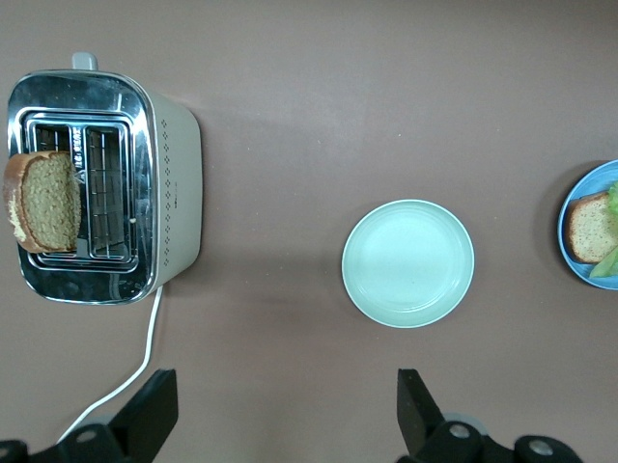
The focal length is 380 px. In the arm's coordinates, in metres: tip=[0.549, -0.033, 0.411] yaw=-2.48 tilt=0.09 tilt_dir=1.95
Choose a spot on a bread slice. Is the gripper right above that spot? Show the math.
Bread slice: pixel (42, 187)
Where the gripper would land: (312, 227)
Gap right in the image ≈ -0.262 m
Gap up in the image ≈ 0.076 m
Image right, in the arm's axes = (cos(yaw), sin(yaw)) = (cos(-2.48), sin(-2.48)) = (-0.789, -0.614)
Image up, in the arm's axes = (-sin(yaw), cos(yaw)) = (0.614, -0.789)
Move = gap right · image right + gap up · image up = -0.262 · (-0.789, -0.614) + 0.076 · (0.614, -0.789) = (0.253, 0.101) m
Target = tip + move = (0.549, -0.033) + (0.253, 0.101) = (0.802, 0.068) m
Distance to move = √(0.253² + 0.101²) = 0.272 m
Lined up (within 0.02 m)? 0.272 ≥ 0.02, so no
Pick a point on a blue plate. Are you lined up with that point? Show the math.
Blue plate: pixel (408, 253)
Where the gripper would land: (312, 227)
Gap right in the image ≈ 0.148 m
Gap up in the image ≈ -0.041 m
Image right, in the arm's axes = (cos(yaw), sin(yaw)) = (cos(-2.48), sin(-2.48)) = (-0.789, -0.614)
Image up, in the arm's axes = (-sin(yaw), cos(yaw)) = (0.614, -0.789)
Move = gap right · image right + gap up · image up = 0.148 · (-0.789, -0.614) + (-0.041) · (0.614, -0.789) = (-0.142, -0.059) m
Target = tip + move = (0.549, -0.033) + (-0.142, -0.059) = (0.407, -0.092) m
Distance to move = √((-0.142)² + (-0.059)²) = 0.154 m
Lined up (within 0.02 m)? 0.154 ≥ 0.02, so no
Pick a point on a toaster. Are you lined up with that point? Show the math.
Toaster: pixel (131, 142)
Where the gripper would land: (312, 227)
Gap right in the image ≈ -0.179 m
Gap up in the image ≈ 0.120 m
Image right, in the arm's axes = (cos(yaw), sin(yaw)) = (cos(-2.48), sin(-2.48)) = (-0.789, -0.614)
Image up, in the arm's axes = (-sin(yaw), cos(yaw)) = (0.614, -0.789)
Move = gap right · image right + gap up · image up = -0.179 · (-0.789, -0.614) + 0.120 · (0.614, -0.789) = (0.215, 0.015) m
Target = tip + move = (0.549, -0.033) + (0.215, 0.015) = (0.764, -0.018) m
Distance to move = √(0.215² + 0.015²) = 0.216 m
Lined up (within 0.02 m)? 0.216 ≥ 0.02, so no
